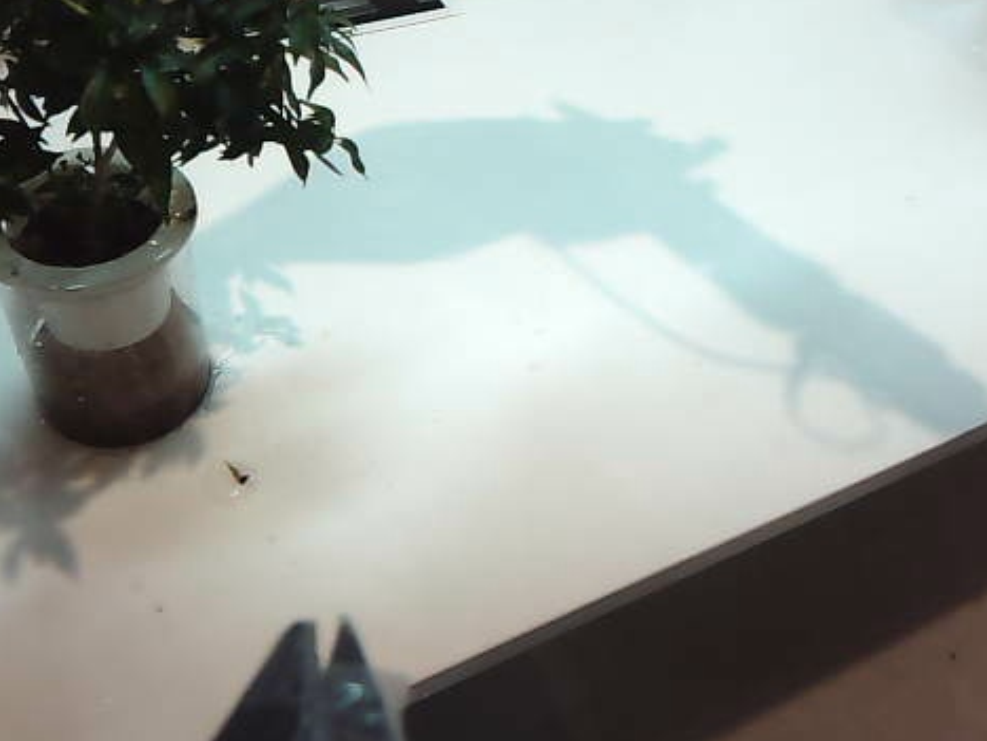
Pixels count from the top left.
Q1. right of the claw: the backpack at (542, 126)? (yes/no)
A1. Not in this picture

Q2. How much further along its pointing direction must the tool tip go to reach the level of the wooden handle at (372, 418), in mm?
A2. Not in view

